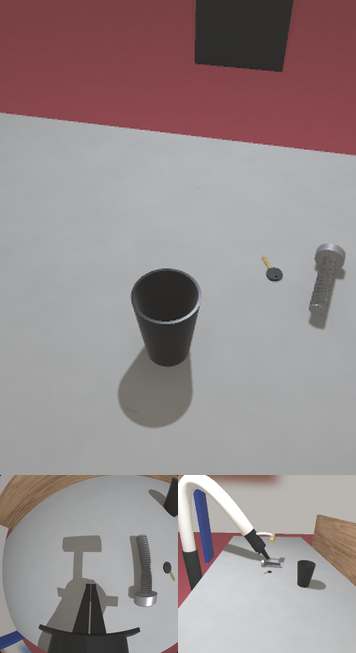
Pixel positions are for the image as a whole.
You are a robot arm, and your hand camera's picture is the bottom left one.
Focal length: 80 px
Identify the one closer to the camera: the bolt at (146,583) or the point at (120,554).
The bolt at (146,583).

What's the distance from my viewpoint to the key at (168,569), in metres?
0.092 metres.

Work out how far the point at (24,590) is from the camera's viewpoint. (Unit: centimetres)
18.5 centimetres.

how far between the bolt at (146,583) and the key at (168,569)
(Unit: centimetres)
7.4 centimetres.

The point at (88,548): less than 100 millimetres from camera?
No.

